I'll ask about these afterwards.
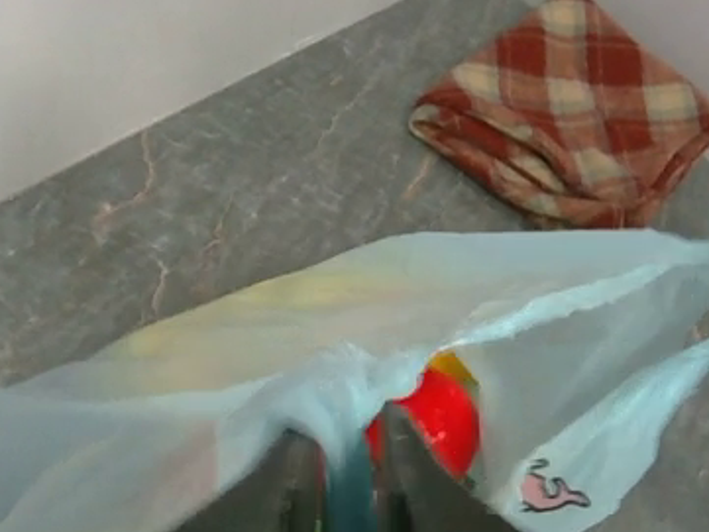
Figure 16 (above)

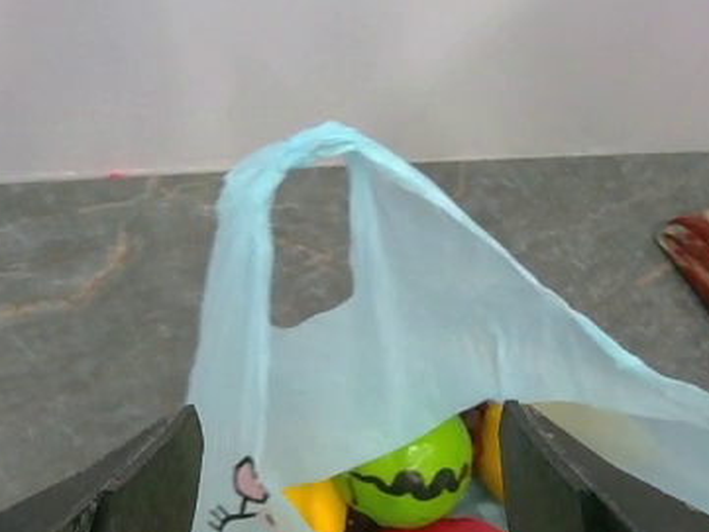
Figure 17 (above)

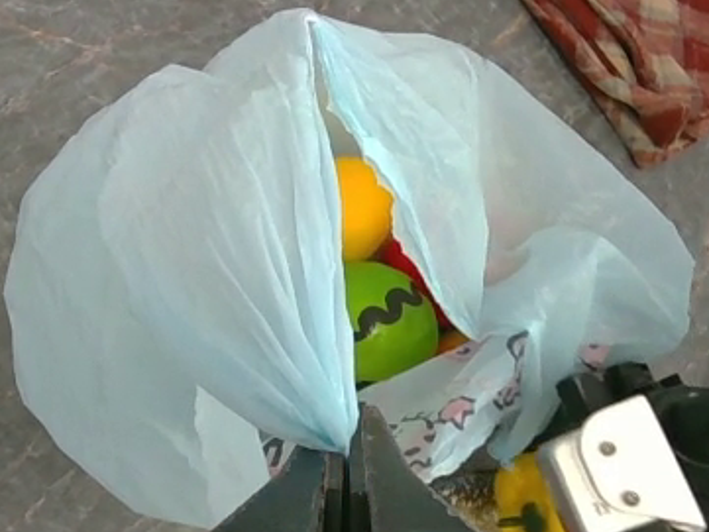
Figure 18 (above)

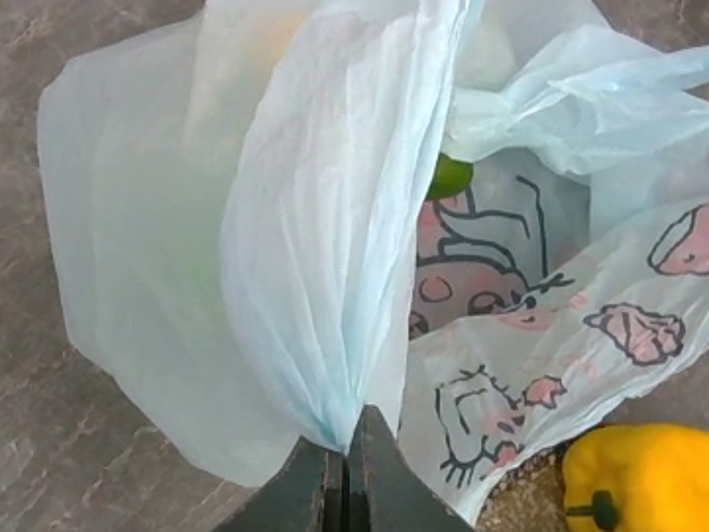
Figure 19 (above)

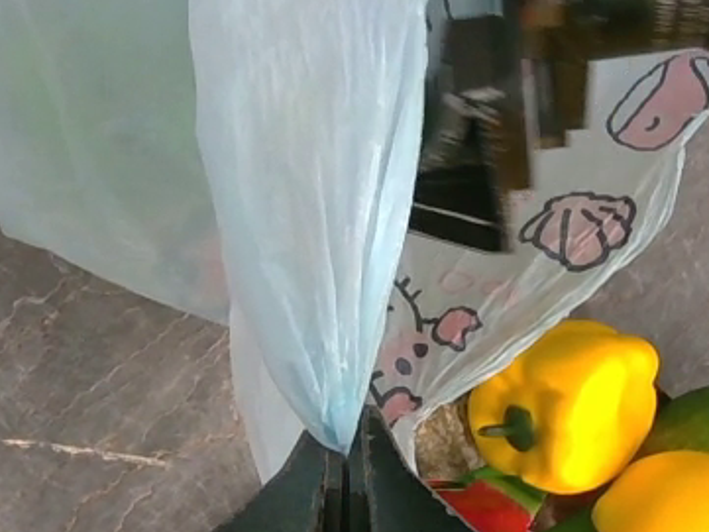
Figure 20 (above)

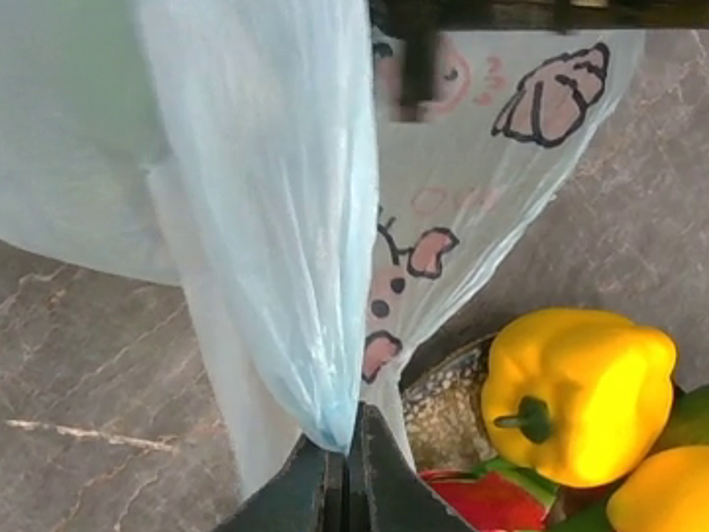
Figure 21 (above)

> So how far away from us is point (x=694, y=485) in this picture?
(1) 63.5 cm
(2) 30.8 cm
(2)
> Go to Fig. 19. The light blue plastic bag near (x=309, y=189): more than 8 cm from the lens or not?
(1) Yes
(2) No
(1)
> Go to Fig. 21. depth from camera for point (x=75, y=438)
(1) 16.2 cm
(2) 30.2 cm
(2)
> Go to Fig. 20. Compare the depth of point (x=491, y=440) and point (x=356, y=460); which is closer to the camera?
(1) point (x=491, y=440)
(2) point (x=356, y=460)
(2)
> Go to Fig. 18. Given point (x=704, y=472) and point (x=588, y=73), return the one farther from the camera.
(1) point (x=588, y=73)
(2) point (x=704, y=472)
(1)
